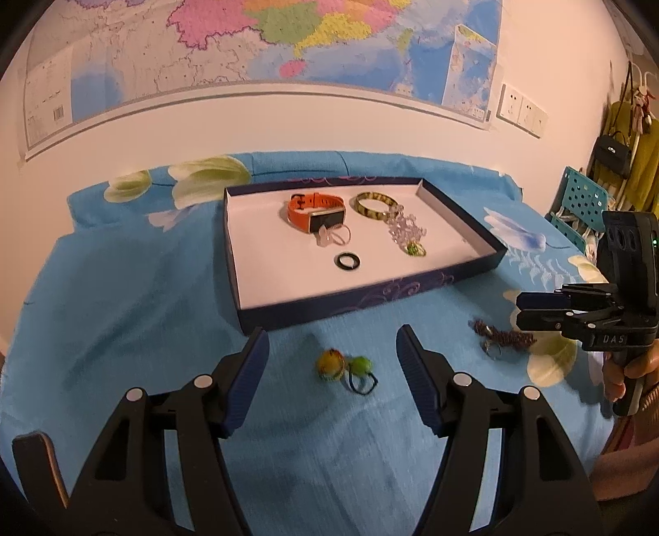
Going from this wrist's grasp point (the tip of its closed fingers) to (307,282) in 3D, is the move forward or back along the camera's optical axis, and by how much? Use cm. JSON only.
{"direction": "forward", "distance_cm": 8.5}

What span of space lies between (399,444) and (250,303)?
0.486ft

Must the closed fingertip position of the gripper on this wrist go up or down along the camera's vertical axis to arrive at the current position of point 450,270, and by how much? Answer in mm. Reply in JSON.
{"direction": "up", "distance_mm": 31}

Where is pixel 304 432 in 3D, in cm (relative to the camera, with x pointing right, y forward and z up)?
(-1.6, 12.4, -9.7)

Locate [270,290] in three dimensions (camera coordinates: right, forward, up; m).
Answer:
(-0.050, 0.203, -0.020)

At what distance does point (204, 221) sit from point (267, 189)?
0.085m

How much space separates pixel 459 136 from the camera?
1.386 feet

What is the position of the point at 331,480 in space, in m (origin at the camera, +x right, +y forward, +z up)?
(0.000, 0.103, -0.119)

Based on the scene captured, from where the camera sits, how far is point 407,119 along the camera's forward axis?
1.228 ft

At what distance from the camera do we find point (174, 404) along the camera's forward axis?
6.2cm

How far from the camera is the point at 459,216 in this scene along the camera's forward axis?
315 mm

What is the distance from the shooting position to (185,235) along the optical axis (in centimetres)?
24.0

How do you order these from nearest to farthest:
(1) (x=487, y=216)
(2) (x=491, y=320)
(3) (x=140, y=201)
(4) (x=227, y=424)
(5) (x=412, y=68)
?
(4) (x=227, y=424)
(2) (x=491, y=320)
(3) (x=140, y=201)
(5) (x=412, y=68)
(1) (x=487, y=216)

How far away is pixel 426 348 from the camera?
7.06 inches

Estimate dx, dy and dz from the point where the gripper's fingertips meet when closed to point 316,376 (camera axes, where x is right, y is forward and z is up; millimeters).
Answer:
(-10, 24, -37)

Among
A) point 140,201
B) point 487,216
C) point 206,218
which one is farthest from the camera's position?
point 487,216

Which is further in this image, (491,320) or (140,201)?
(140,201)

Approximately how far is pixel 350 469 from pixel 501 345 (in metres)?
0.167

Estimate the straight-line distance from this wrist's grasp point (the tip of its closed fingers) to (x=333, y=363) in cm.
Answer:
3.7

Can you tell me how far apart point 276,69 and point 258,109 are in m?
0.065

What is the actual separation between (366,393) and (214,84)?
387 mm

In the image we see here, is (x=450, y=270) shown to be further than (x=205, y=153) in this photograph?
No

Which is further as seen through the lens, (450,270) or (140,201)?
(140,201)

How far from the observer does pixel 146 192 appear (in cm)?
28.5

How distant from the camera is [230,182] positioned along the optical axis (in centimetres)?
33.2

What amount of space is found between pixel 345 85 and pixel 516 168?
546 millimetres

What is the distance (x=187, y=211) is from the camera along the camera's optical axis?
272 mm
